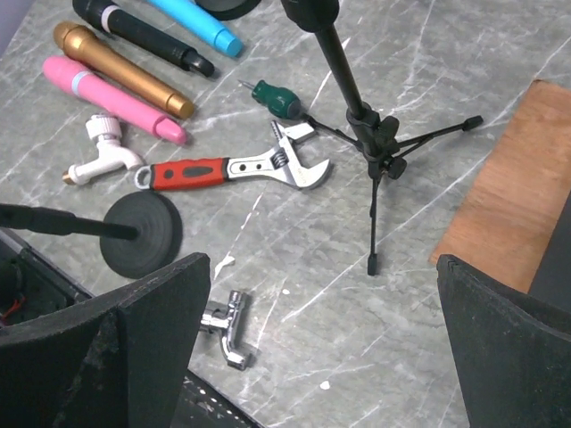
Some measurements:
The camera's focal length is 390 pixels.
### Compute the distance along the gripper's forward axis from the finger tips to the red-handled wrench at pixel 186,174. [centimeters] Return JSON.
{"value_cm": 25.3}

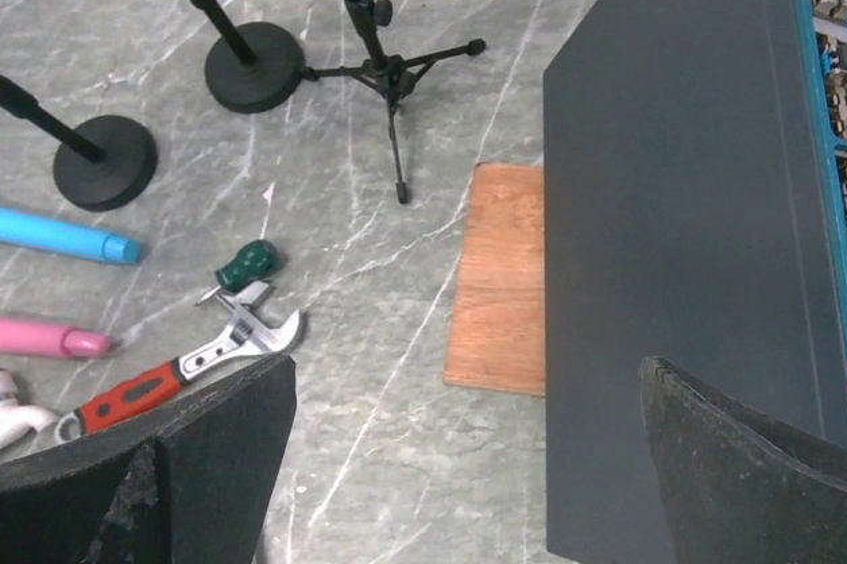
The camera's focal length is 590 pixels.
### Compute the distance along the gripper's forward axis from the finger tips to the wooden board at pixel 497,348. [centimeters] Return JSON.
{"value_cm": 22.1}

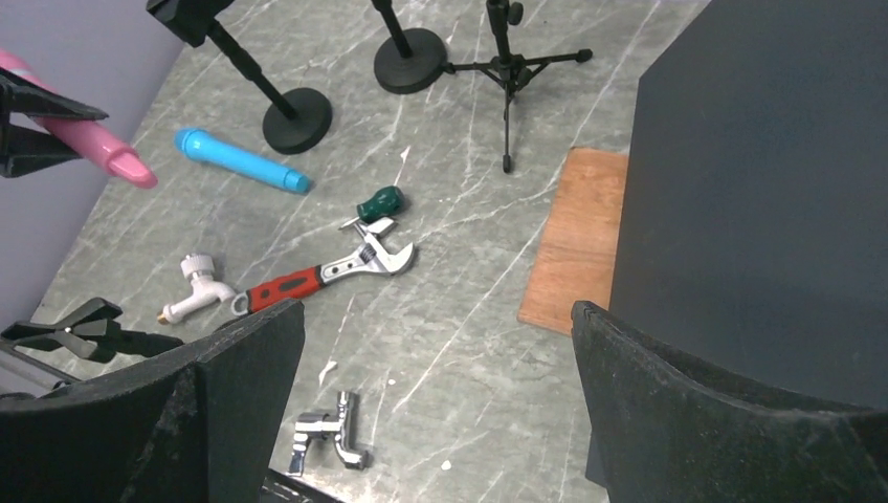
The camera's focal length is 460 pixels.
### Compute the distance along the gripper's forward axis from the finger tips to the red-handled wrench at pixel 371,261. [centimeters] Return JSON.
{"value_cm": 26.6}

